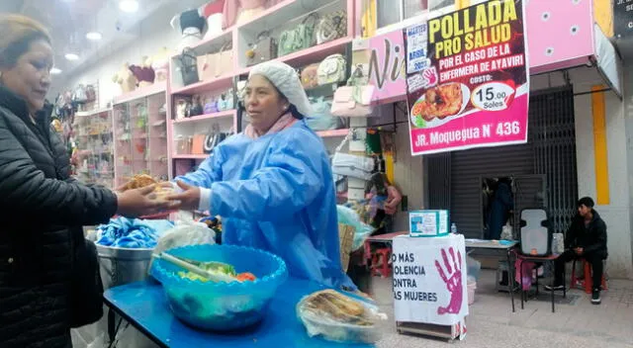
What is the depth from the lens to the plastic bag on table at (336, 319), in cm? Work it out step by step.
Edge pixels: (296, 307), (382, 325)
Actual size across the view ≈ 21.7 cm
Size in pixels = √((382 - 296)² + (325 - 307)²) = 88 px
Focal length ≈ 450 px
Depth = focal length × actual size / size in pixels = 450 × 21.7 / 88 = 111.0 cm
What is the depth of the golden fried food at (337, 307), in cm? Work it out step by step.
Edge pixels: (303, 298), (372, 322)
Actual size across the view ≈ 18.6 cm
Size in pixels = √((372 - 303)² + (322 - 298)²) = 73 px
Depth = focal length × actual size / size in pixels = 450 × 18.6 / 73 = 114.7 cm
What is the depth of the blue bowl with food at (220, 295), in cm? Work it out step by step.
Edge pixels: (150, 275), (287, 275)
Actual size across the view ≈ 34.0 cm
Size in pixels = 287 - 150 = 137 px
Depth = focal length × actual size / size in pixels = 450 × 34.0 / 137 = 111.7 cm
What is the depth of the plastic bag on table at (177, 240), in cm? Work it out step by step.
Edge pixels: (149, 262), (215, 236)
Actual size across the view ≈ 26.0 cm
Size in pixels = √((215 - 149)² + (262 - 236)²) = 71 px
Depth = focal length × actual size / size in pixels = 450 × 26.0 / 71 = 164.8 cm
